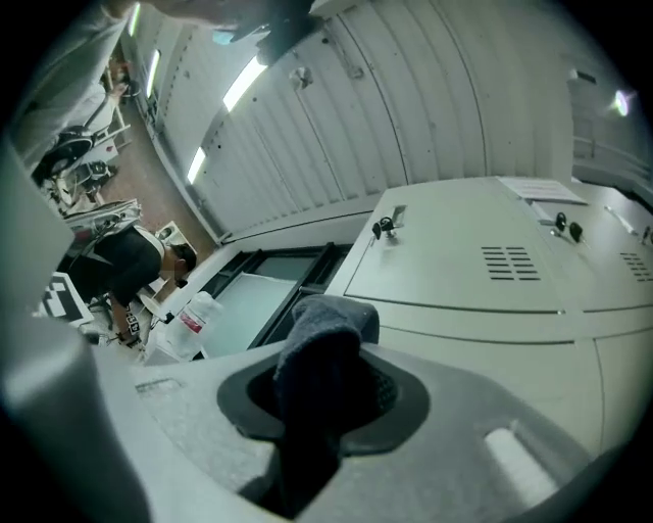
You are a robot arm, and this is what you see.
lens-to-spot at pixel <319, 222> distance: 1.84 m
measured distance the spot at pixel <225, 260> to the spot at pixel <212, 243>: 1.04 m
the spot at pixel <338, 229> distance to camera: 1.72 m
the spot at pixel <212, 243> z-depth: 3.73 m
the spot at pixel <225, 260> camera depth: 3.28 m
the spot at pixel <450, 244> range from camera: 0.19 m
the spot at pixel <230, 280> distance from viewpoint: 2.46 m
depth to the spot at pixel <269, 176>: 2.00 m
